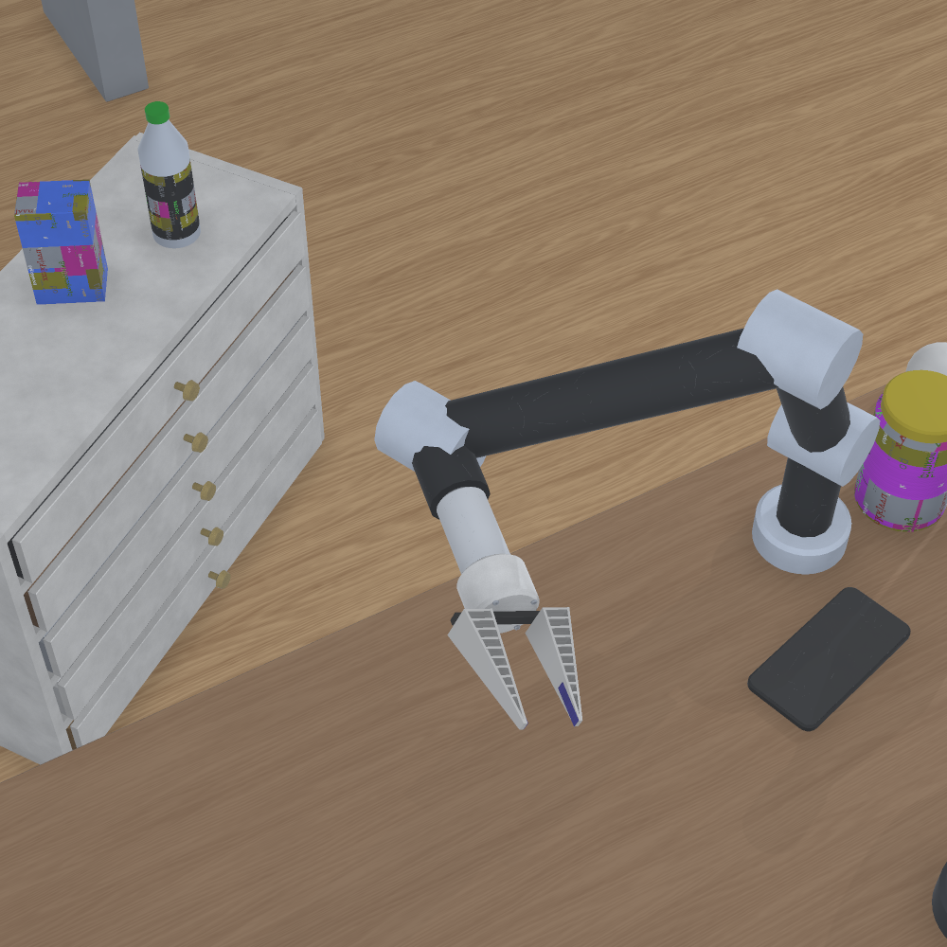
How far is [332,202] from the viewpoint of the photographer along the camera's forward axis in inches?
126.32

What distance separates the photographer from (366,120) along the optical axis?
11.028 ft

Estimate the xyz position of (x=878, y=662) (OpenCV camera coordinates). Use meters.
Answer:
(0.353, 0.165, 1.541)

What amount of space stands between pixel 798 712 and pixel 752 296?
1640 millimetres

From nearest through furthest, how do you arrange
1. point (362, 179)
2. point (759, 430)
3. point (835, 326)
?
1. point (835, 326)
2. point (759, 430)
3. point (362, 179)

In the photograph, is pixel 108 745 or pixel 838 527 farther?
pixel 838 527

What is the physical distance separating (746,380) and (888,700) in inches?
14.06

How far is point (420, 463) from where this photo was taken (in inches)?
55.97

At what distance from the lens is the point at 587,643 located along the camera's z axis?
1562 millimetres

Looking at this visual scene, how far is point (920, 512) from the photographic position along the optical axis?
63.70 inches

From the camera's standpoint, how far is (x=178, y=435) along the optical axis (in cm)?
233.3

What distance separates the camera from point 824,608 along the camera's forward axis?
5.178 feet

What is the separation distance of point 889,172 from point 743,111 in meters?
0.310

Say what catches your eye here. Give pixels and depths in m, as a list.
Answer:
- phone (829, 658): 1.543 m

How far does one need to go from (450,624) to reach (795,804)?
0.339m

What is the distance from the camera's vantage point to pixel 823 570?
1.610 m

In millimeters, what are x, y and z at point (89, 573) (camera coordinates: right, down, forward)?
(-487, 127, 2241)

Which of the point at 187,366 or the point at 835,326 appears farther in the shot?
the point at 187,366
